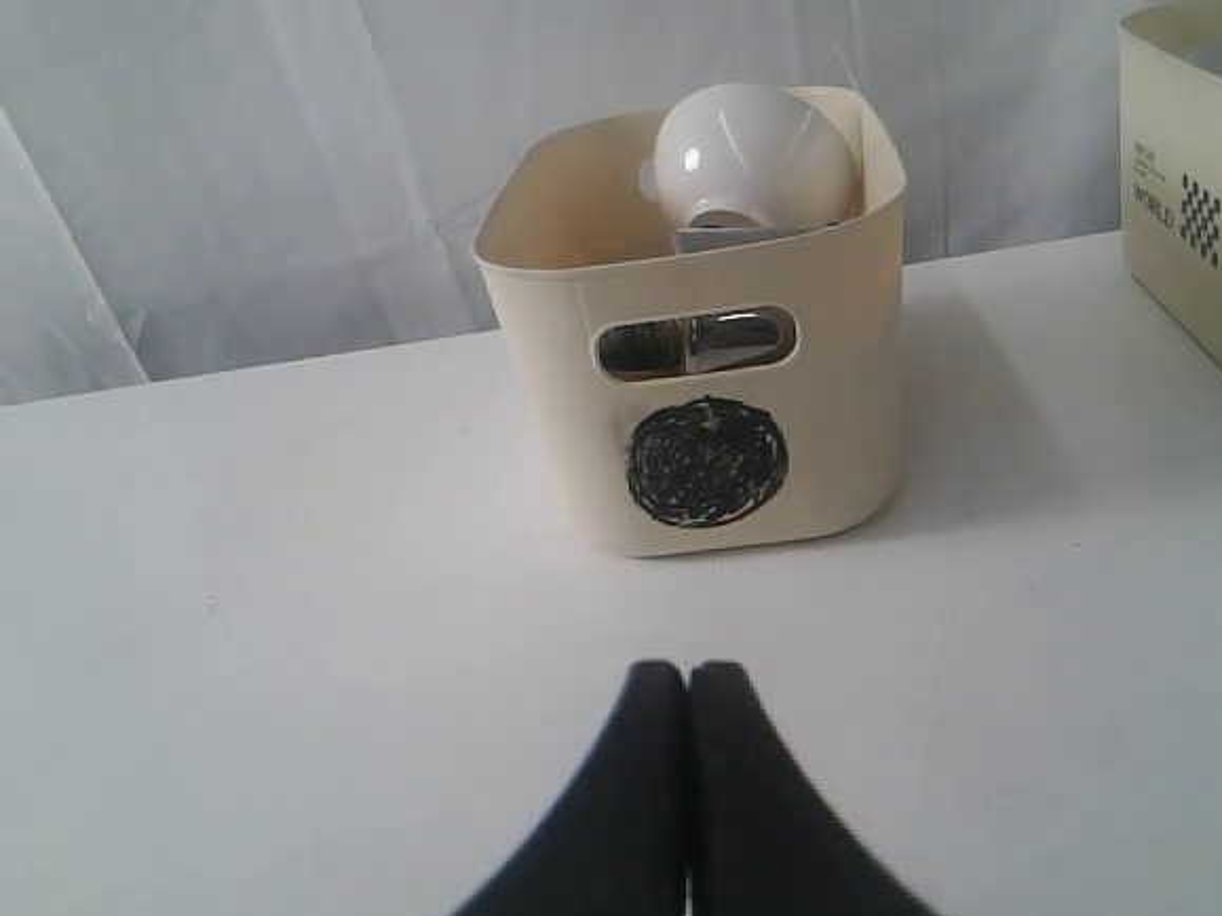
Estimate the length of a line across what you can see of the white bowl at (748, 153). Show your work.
True size ≈ 10.2 cm
Edge pixels: (655, 156), (851, 156)
Size in the image = 851 - 655 = 196 px
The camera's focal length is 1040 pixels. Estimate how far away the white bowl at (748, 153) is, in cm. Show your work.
Depth = focal length · true size / size in the image = 1040 · 10.2 / 196 = 54.1 cm
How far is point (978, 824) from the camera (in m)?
0.31
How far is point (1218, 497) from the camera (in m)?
0.44
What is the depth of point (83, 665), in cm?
46.4
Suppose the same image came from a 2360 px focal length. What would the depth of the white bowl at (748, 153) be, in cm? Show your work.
Depth = focal length · true size / size in the image = 2360 · 10.2 / 196 = 122.8 cm
